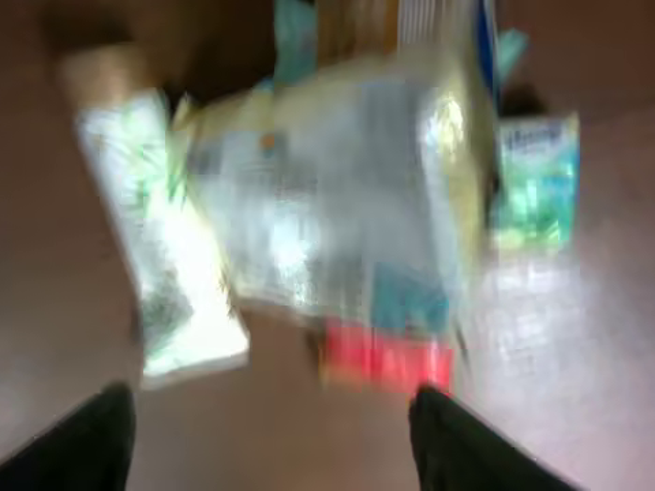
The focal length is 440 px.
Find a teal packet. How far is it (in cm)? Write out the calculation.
Pixel: (539, 142)
Endpoints: (531, 248), (541, 118)
Apparent size = √((541 - 531)² + (248 - 118)²) = 130 px
Physical size ≈ 8.4 cm
Depth = focal length × physical size / apparent size = 440 × 8.4 / 130 = 28.4 cm
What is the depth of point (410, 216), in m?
0.15
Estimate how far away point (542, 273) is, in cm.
30.2
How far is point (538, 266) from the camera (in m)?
0.30
